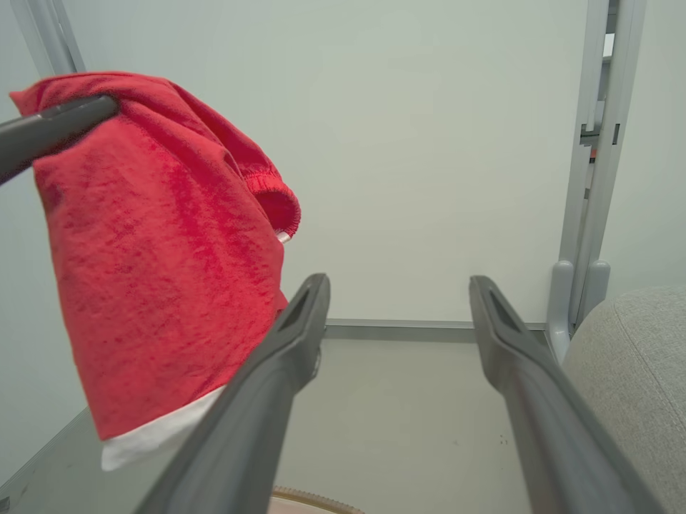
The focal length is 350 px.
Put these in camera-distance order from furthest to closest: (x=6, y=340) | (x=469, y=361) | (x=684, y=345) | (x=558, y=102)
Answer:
(x=469, y=361)
(x=6, y=340)
(x=558, y=102)
(x=684, y=345)

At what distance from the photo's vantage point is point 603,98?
19.81 inches

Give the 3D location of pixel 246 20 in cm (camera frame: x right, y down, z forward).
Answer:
(-16.2, -40.0, 60.4)

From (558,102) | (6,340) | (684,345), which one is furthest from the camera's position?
(6,340)

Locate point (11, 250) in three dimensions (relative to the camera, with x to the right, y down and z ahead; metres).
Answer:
(-0.524, -0.011, 0.598)

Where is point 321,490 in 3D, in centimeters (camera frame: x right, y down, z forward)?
(-3.4, 37.0, 55.5)

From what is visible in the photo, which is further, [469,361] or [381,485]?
[469,361]

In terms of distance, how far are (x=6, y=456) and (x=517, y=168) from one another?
0.959 metres

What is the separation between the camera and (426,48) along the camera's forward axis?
21.50 inches

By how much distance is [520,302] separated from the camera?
687 millimetres

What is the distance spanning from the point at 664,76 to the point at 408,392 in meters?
0.692

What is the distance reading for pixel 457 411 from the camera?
0.629 meters

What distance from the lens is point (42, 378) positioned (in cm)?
63.7

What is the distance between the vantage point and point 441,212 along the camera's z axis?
654 millimetres

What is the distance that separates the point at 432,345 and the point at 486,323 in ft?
2.458

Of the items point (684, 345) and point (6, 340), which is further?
point (6, 340)

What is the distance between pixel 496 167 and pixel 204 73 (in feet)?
1.832

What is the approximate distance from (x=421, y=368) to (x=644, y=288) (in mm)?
463

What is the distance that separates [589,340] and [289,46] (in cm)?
63.5

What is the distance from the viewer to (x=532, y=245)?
631 millimetres

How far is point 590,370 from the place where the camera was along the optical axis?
347 mm

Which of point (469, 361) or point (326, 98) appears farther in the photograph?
point (469, 361)

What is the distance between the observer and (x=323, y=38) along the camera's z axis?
1.916 feet
